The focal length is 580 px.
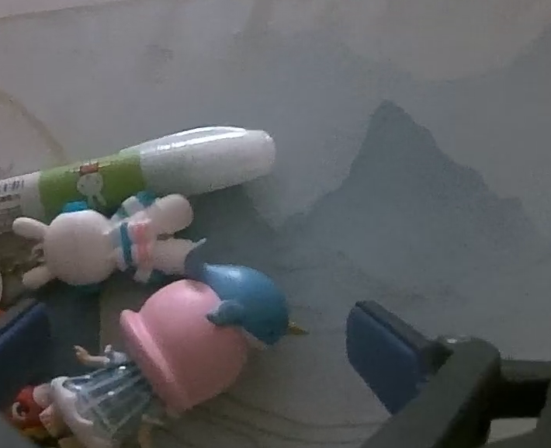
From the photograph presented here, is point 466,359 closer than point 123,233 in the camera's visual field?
Yes

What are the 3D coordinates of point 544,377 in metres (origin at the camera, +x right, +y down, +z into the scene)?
(0.046, 0.026, 0.088)

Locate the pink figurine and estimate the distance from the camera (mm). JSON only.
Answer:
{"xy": [185, 359], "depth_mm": 147}

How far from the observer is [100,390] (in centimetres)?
15.2

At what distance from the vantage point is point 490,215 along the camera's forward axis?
7.61 inches

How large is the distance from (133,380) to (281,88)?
12.0 cm

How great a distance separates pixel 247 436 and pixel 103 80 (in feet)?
0.480

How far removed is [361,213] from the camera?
7.68 inches

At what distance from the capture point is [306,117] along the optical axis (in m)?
0.210

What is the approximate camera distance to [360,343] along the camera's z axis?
129mm

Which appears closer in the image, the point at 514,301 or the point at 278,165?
the point at 514,301

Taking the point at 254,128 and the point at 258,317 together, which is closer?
the point at 258,317

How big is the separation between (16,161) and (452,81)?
6.81 inches

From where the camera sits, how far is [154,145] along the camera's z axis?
188mm

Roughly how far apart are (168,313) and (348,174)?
0.275ft

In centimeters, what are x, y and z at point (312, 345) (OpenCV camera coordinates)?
(1.2, 3.8, 17.8)

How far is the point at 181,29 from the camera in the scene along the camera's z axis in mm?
229

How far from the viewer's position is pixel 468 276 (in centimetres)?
18.5
